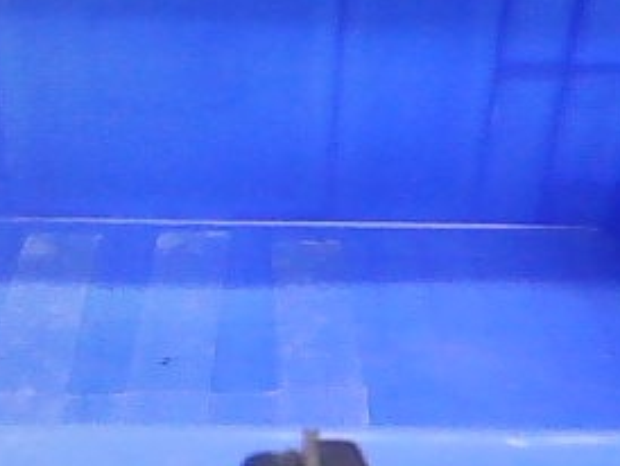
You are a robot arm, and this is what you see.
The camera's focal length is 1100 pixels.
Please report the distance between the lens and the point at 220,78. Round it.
0.43 m
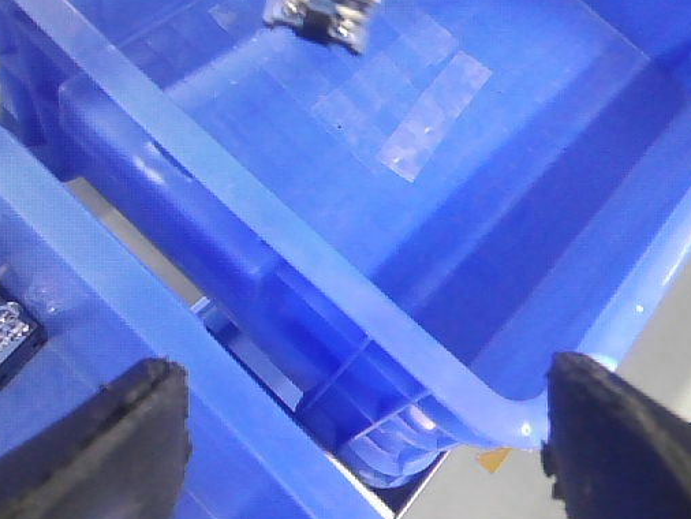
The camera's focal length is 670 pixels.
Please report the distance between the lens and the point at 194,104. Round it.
0.44 m
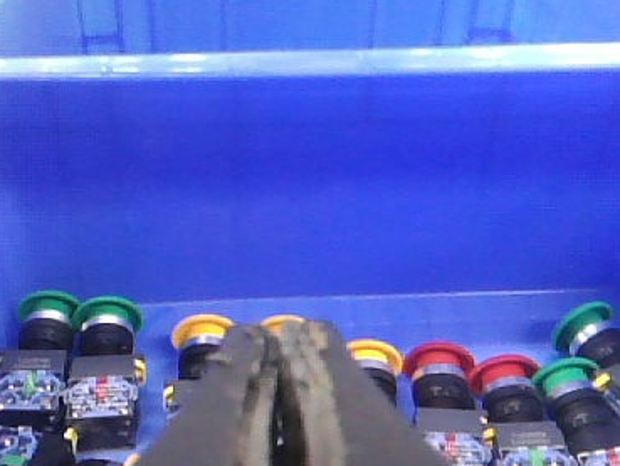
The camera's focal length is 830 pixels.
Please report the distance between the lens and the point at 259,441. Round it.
0.08 m
